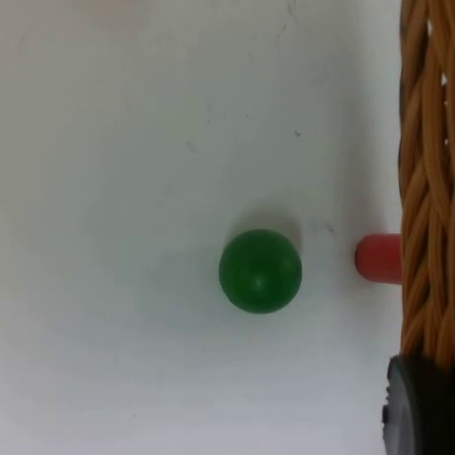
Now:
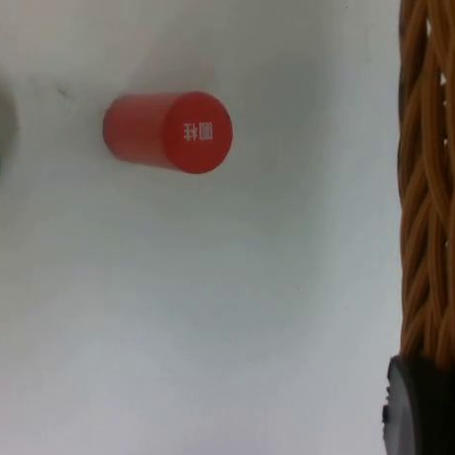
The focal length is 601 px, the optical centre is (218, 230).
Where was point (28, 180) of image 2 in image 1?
[301, 289]
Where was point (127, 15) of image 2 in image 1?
[377, 178]
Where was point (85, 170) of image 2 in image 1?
[339, 286]
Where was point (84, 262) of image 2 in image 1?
[333, 356]
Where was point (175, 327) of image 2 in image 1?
hidden
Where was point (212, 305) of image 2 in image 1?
hidden
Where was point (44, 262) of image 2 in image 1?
[306, 352]
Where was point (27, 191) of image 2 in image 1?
[300, 297]
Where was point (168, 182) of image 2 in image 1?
[398, 300]
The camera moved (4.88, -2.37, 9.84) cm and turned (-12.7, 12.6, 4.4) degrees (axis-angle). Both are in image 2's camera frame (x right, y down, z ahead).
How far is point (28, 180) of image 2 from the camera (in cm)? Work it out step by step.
Match in image 1: (301, 289)
Lens distortion: small
Without the rotation = (301, 289) rotated by (12.7, -12.6, -4.4) degrees = (167, 153)
Parallax in x = 167 − 28 = 139 px
Pixels from centre = 167 − 218 = -51 px
Depth = (focal length × move right − pixels from centre × move ahead) ÷ parallax = (601 × 4.88 − (-51) × 9.84) ÷ 139 = (2932.88 − (-501.84)) ÷ 139 = 3434.72 ÷ 139 = 24.7 cm
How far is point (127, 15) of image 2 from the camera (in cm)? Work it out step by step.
Match in image 1: (377, 178)
Lens distortion: small
Without the rotation = (377, 178) rotated by (12.7, -12.6, -4.4) degrees = (235, 35)
Parallax in x = 235 − 127 = 108 px
Pixels from centre = 235 − 218 = 17 px
Depth = (focal length × move right − pixels from centre × move ahead) ÷ parallax = (601 × 4.88 − 17 × 9.84) ÷ 108 = (2932.88 − 167.28) ÷ 108 = 2765.6 ÷ 108 = 25.6 cm
